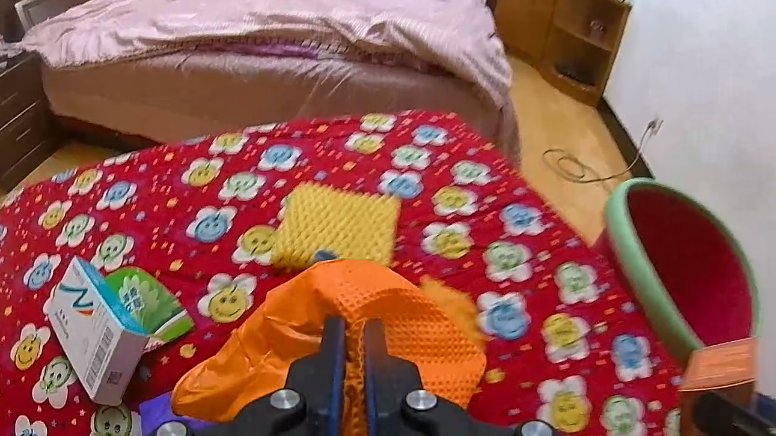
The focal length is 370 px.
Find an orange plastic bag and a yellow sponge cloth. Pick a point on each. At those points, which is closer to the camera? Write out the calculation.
Orange plastic bag: at (284, 330), depth ≈ 12.4 cm
Yellow sponge cloth: at (350, 224), depth ≈ 25.6 cm
Depths: 12.4 < 25.6
Closer to the camera: orange plastic bag
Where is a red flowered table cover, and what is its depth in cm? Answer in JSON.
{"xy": [574, 357], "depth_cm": 20.1}
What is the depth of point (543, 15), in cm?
221.1
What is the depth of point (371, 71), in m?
0.832
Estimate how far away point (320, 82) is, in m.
0.857
